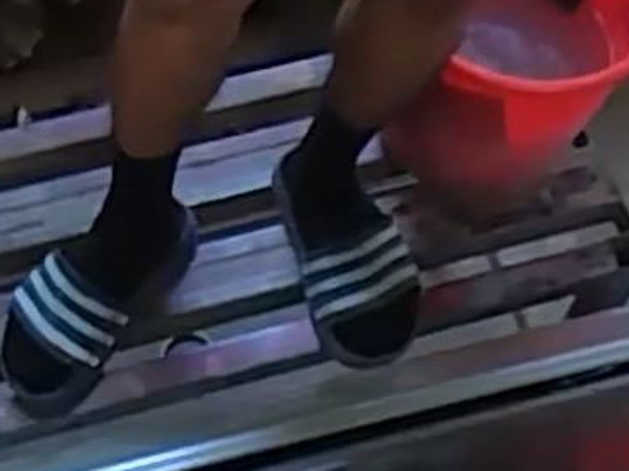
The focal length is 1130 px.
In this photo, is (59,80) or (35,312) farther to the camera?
(59,80)

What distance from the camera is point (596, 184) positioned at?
1.271 metres

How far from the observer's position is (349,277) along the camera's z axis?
1.150 m

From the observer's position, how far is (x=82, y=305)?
108.9cm

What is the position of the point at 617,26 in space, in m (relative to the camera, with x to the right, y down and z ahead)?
(0.290, -0.200, 1.119)

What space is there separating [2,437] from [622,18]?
0.717 meters

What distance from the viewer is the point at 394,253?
1.152 meters

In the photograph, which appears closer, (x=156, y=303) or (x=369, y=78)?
(x=369, y=78)

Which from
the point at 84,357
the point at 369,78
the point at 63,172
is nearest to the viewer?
the point at 369,78

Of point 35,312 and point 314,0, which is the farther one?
point 314,0

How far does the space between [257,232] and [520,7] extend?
1.305ft

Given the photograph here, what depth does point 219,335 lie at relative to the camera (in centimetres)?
114.5

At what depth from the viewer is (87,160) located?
4.034 feet

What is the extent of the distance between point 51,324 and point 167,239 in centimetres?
14.2

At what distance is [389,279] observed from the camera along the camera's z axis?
115.1 centimetres

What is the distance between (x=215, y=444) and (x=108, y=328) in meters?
0.371

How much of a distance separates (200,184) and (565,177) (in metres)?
0.401

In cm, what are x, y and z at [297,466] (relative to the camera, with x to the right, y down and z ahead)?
(-1.1, 14.3, 70.4)

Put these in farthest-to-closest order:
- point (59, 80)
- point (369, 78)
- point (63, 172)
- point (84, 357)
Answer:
point (59, 80) → point (63, 172) → point (84, 357) → point (369, 78)

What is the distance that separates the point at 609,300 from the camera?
50.30 inches

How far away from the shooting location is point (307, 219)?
1.125 metres

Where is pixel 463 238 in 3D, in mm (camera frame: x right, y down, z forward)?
(157, 3, 1223)

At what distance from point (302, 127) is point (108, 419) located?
0.386 metres
